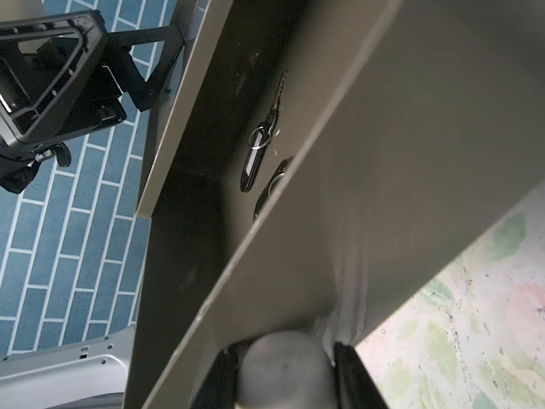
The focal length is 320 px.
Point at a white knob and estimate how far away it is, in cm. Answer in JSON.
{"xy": [284, 391], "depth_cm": 7.6}
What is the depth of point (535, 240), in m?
0.20
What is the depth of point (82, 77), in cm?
18.9
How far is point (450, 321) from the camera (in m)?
0.24
